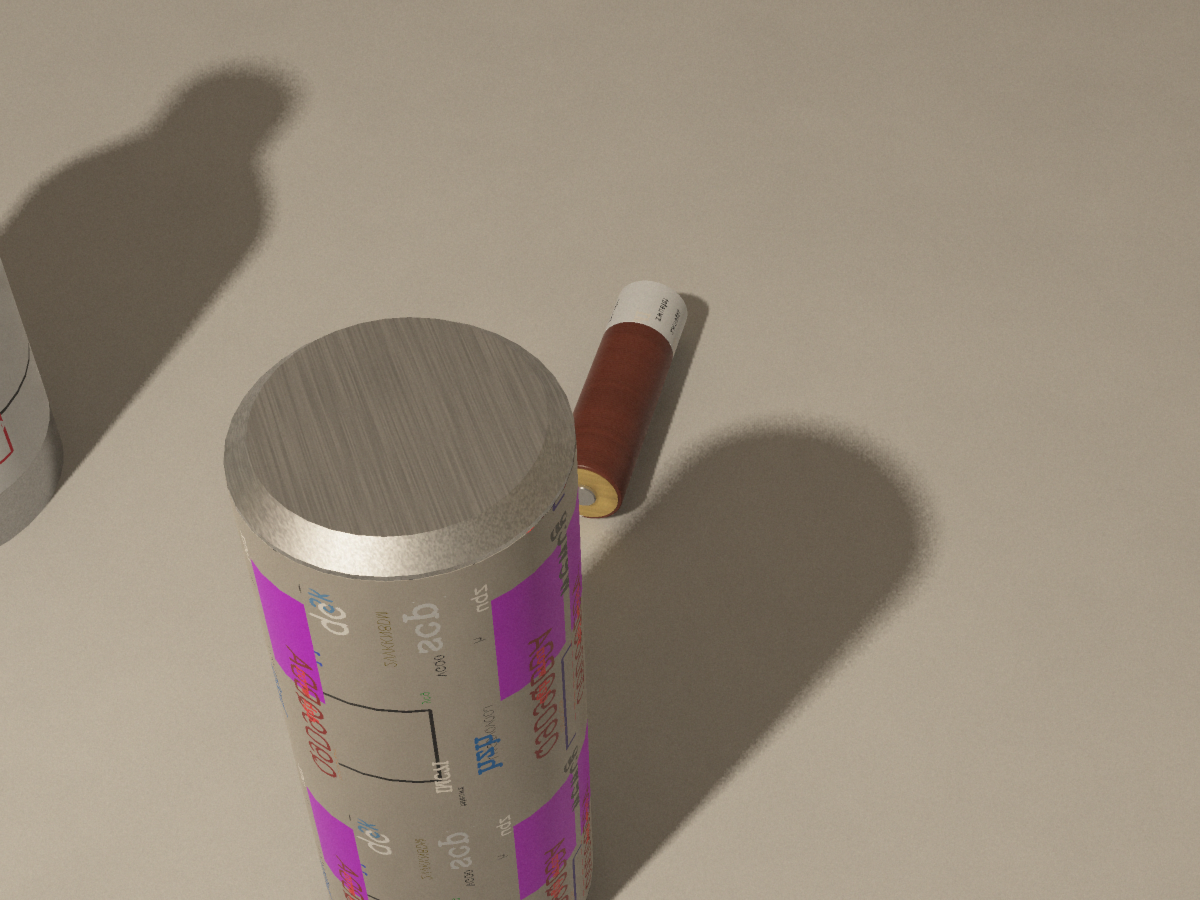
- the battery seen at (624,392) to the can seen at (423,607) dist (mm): 181
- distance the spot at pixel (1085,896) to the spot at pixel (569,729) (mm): 122
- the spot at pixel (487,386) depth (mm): 284
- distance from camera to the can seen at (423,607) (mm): 271
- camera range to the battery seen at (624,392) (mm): 445
